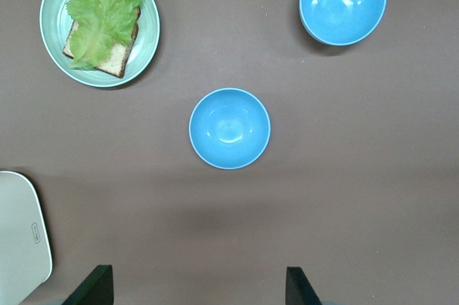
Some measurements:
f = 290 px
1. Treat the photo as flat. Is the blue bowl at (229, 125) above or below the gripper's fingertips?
The blue bowl at (229, 125) appears above the gripper's fingertips in the photo.
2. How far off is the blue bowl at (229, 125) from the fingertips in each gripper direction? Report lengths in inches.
About 1 inch to the right, 4 inches up and 15 inches forward.
